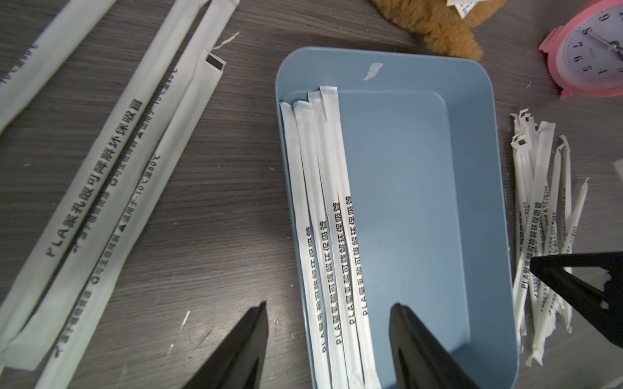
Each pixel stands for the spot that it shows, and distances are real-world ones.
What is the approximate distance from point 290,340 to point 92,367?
11.4 cm

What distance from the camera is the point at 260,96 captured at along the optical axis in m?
0.167

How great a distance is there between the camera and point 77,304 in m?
0.133

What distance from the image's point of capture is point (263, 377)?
16.7 cm

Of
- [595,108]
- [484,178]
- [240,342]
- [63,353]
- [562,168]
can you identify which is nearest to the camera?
[240,342]

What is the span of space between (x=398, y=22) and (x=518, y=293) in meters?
0.298

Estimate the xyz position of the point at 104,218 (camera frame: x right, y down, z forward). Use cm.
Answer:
(-11.6, 1.2, 13.7)

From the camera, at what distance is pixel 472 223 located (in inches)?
8.13

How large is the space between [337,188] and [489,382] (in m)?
0.212

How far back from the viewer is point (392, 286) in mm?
193

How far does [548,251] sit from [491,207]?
6.11 inches

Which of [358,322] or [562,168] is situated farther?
[562,168]

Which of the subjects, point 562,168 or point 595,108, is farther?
point 595,108

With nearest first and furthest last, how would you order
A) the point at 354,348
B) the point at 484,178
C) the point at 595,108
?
the point at 354,348 < the point at 484,178 < the point at 595,108

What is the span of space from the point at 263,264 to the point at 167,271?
0.190 ft

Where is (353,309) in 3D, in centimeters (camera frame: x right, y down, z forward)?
(3.3, 8.2, 17.5)

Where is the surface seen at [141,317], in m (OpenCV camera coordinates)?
(-0.101, 0.069, 0.144)

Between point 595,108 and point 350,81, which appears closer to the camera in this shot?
point 350,81

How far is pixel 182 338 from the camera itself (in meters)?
0.151

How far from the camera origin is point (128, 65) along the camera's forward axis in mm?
143

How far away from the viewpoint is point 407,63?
16.5 cm

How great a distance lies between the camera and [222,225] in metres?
0.159

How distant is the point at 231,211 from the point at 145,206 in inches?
1.91
